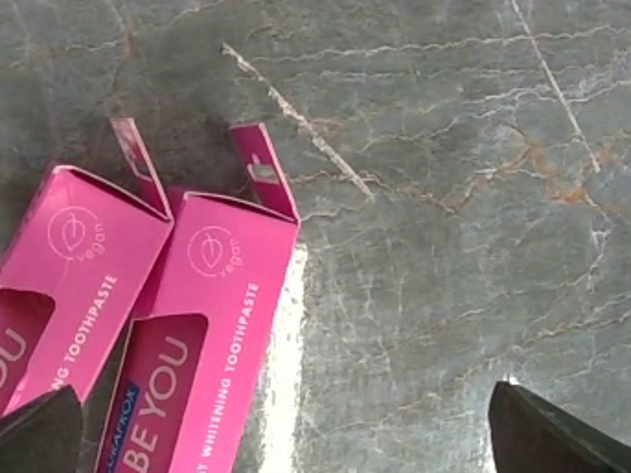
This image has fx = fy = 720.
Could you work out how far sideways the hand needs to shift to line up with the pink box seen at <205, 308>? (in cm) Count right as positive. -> -2.1
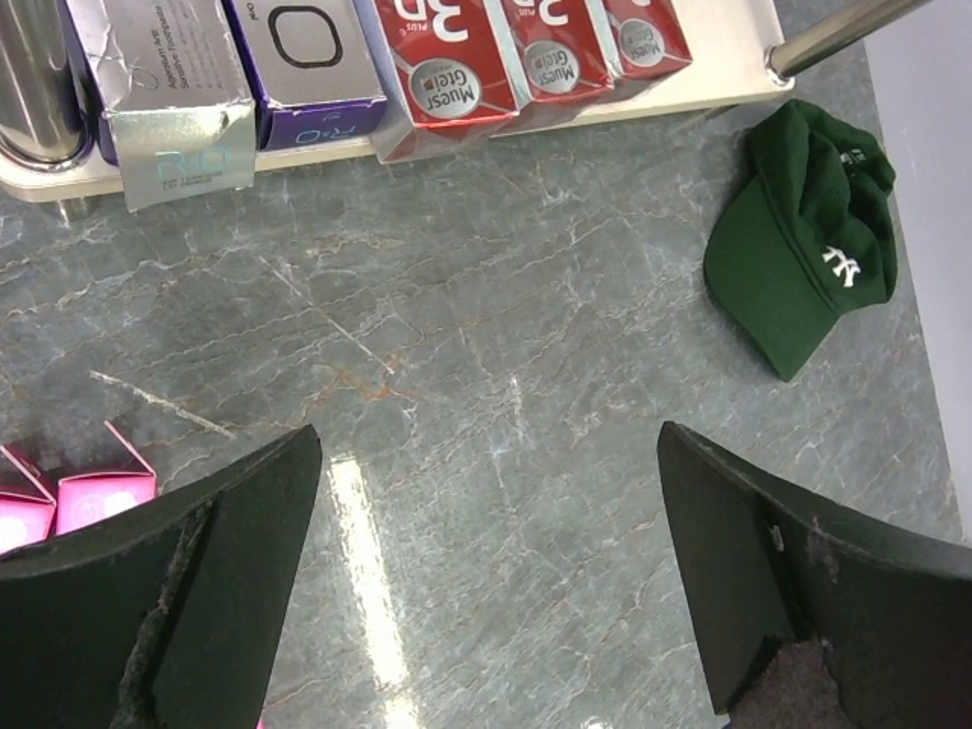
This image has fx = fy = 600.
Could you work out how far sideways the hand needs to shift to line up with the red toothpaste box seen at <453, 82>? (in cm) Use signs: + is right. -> -1.5
